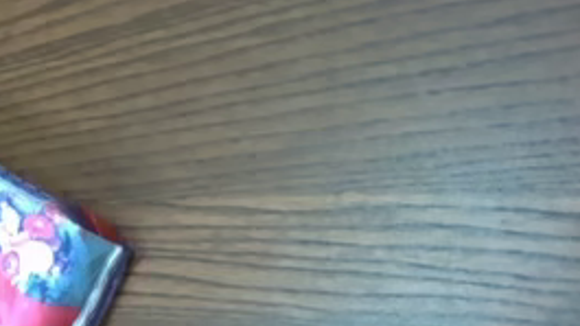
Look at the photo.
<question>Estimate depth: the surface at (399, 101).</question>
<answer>33.6 cm</answer>
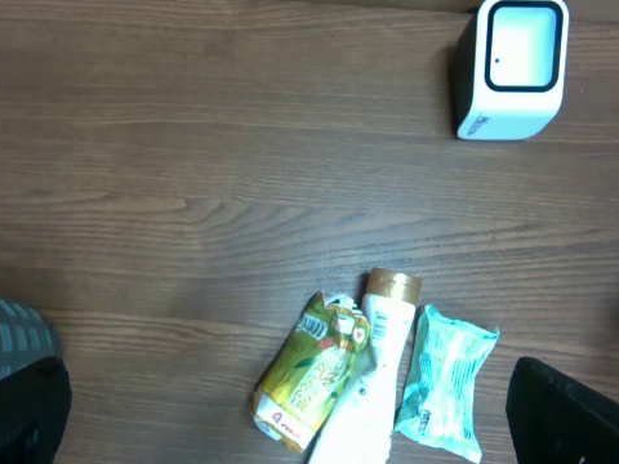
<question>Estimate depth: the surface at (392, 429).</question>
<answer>40.2 cm</answer>
